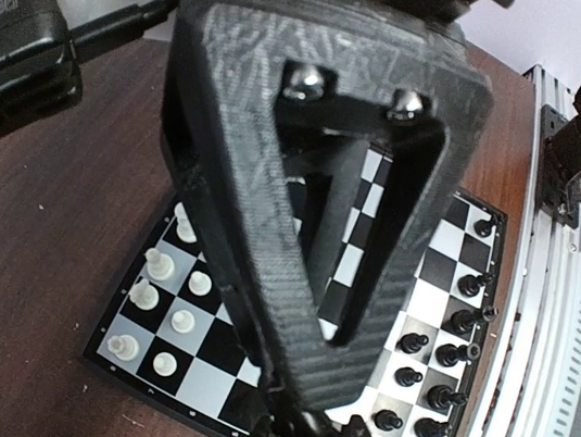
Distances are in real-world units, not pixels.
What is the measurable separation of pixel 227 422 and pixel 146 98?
300mm

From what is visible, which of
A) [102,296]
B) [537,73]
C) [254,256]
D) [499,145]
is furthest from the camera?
[537,73]

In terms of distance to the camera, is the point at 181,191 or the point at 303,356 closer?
the point at 303,356

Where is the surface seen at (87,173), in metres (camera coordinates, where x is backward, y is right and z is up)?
(-0.294, -0.182, 0.042)

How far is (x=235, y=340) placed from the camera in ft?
0.79

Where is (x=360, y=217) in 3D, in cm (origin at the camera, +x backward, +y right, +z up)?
(-29.3, 5.6, 0.1)

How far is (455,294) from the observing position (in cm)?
27.6

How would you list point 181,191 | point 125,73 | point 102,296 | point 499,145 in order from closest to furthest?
point 181,191
point 102,296
point 125,73
point 499,145

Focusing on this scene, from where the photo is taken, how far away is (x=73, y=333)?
23.7 centimetres

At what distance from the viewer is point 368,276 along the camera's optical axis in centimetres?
7.4

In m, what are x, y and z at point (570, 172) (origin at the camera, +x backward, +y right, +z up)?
(-0.359, 0.344, 0.063)

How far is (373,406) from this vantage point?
232mm

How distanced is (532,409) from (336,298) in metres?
0.22

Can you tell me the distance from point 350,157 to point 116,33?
0.08 meters

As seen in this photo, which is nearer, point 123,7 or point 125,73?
point 123,7

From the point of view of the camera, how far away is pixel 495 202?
34.5 cm

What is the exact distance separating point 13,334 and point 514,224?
0.48 metres

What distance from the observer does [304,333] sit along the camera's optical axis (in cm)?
6.6

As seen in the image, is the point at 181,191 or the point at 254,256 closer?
the point at 254,256

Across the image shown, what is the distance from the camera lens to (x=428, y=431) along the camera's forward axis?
0.22 m

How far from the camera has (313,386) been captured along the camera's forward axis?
68 mm

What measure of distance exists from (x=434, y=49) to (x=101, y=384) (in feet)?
0.92
